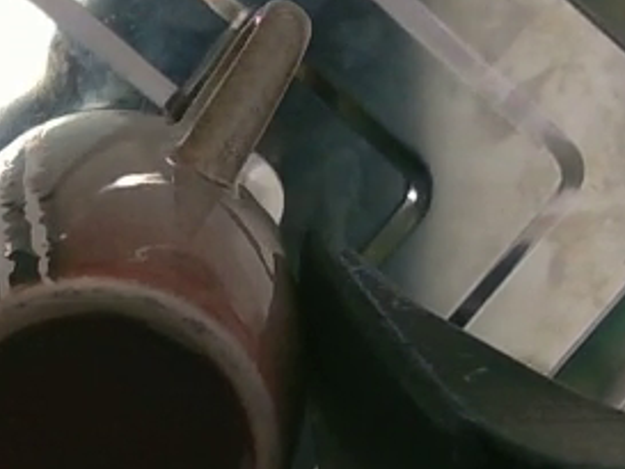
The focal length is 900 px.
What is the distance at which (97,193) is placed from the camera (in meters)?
0.112

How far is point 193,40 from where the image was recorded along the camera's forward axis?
0.577ft

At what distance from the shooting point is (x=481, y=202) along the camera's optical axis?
0.633 ft

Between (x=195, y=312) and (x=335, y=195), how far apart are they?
90 mm

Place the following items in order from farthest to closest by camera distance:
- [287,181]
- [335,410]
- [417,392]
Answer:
[287,181] > [335,410] > [417,392]

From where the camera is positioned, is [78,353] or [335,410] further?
[335,410]

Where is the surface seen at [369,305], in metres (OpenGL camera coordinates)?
(0.007, -0.008, -0.112)

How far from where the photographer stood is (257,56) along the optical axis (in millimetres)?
137

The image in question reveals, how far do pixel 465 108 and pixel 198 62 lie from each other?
0.182ft

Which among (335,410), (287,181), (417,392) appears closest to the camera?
(417,392)

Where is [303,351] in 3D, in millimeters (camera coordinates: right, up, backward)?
(-2, -16, -128)

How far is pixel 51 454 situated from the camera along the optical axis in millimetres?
102

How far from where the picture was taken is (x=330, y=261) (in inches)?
5.10

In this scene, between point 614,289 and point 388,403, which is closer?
point 388,403

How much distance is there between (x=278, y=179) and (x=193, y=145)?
0.194 feet

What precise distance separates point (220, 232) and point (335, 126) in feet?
0.243

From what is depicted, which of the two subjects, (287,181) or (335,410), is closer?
(335,410)

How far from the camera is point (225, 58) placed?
14.0 centimetres

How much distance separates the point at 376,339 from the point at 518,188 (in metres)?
0.099

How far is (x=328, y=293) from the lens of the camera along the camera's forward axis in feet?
0.409

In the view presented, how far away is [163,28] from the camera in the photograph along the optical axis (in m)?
0.174

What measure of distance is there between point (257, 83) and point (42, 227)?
1.74 inches

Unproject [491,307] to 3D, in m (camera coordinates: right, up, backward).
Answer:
(0.036, -0.015, -0.197)
